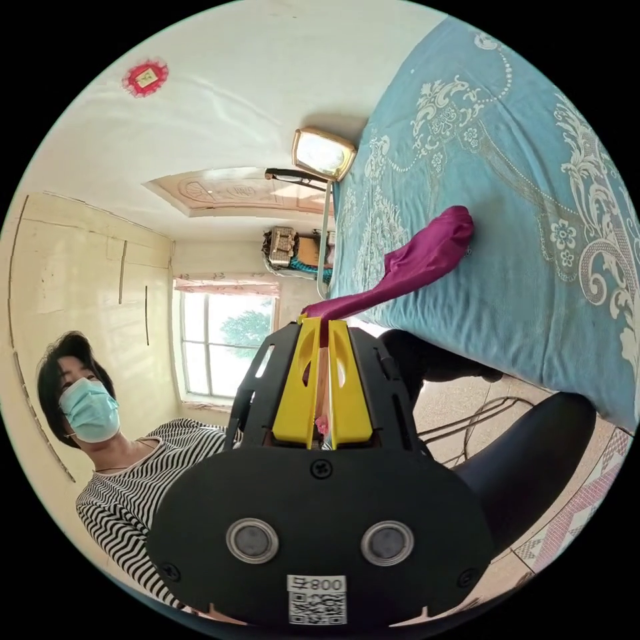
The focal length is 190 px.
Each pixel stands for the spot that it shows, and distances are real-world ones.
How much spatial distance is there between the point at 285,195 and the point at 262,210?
0.70 m

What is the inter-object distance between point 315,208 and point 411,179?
2.57m

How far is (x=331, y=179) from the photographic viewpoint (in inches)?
56.94

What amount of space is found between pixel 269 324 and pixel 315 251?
2.25 metres

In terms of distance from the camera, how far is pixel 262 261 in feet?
13.53

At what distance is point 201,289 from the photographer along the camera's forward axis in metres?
4.16

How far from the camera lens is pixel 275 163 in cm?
142.0

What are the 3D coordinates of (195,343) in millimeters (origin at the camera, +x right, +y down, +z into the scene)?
(-3689, 514, 4667)

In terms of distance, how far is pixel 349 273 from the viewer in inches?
47.90

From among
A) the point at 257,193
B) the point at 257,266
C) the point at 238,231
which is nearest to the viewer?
the point at 257,193

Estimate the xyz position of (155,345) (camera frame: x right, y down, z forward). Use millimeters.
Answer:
(-4191, 510, 3520)

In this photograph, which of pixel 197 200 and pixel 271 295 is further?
pixel 271 295

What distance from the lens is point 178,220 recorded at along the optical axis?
257.6cm

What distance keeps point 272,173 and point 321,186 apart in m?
0.57

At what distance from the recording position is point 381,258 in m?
0.79

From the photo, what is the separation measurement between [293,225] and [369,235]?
2754 millimetres

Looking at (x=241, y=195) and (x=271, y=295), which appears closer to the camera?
(x=241, y=195)

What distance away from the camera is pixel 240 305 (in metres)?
4.56

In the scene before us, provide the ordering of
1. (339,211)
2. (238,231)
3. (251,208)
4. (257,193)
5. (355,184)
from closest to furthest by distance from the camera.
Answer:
(355,184), (339,211), (257,193), (251,208), (238,231)

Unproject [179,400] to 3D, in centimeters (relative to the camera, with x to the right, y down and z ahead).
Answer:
(-434.3, 227.0, 440.1)

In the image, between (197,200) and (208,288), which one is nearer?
(197,200)

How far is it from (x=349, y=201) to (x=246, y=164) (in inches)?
48.80

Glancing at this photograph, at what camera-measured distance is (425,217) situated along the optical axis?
0.47 m
